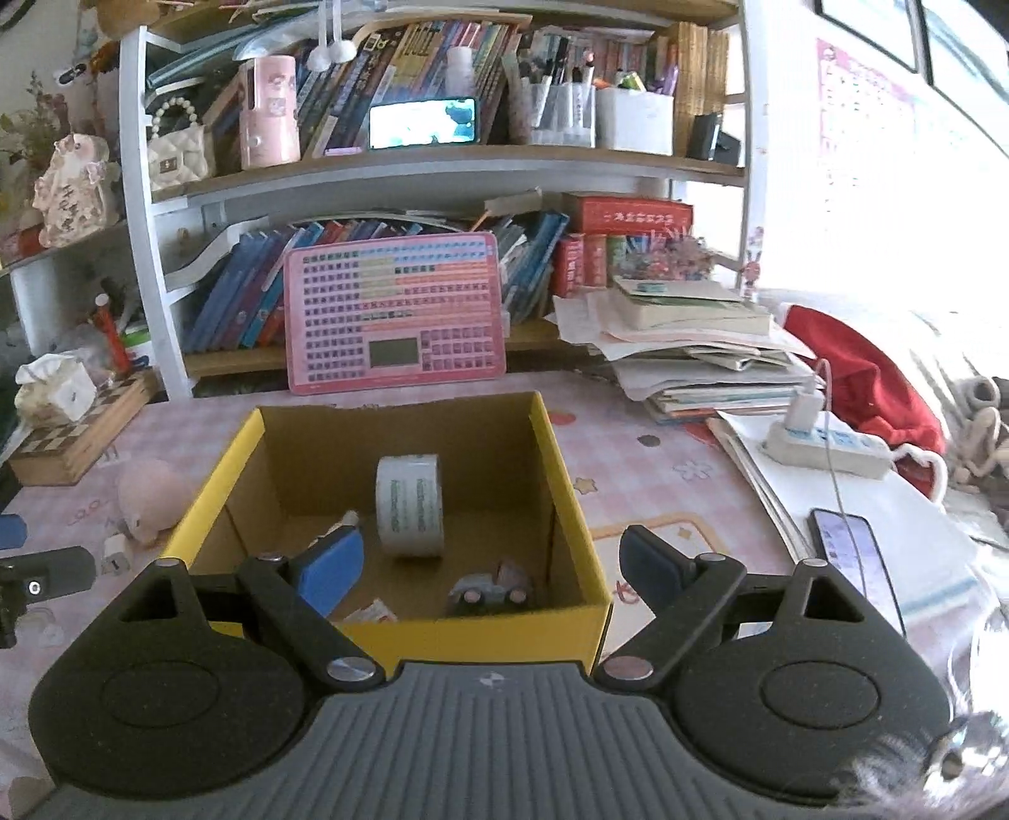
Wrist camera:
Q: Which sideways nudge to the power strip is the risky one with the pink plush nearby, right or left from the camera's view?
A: left
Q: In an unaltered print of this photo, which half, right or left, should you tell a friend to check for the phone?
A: right
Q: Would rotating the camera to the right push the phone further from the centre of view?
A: no
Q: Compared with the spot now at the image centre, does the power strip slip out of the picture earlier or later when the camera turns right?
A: later
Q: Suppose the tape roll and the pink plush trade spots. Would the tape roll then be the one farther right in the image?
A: no
